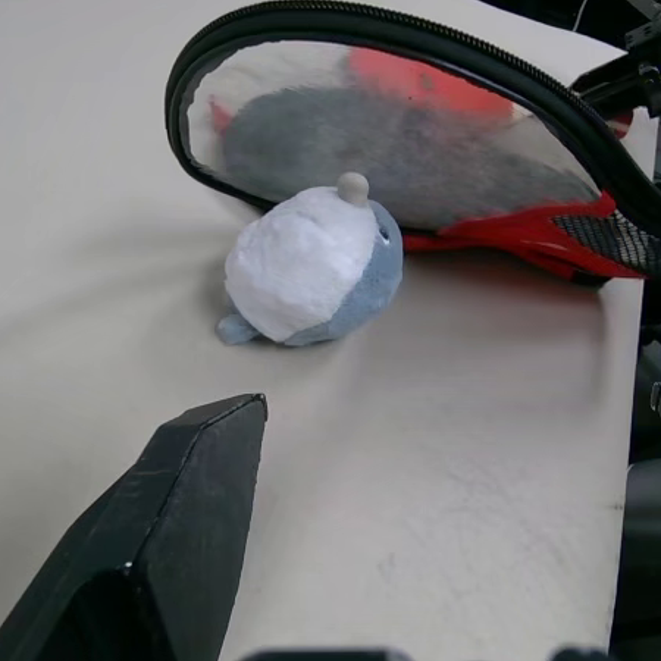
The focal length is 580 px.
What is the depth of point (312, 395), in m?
0.241
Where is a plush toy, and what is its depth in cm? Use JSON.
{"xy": [316, 268], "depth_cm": 21.8}
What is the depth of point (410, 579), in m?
0.201
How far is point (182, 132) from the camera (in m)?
0.202
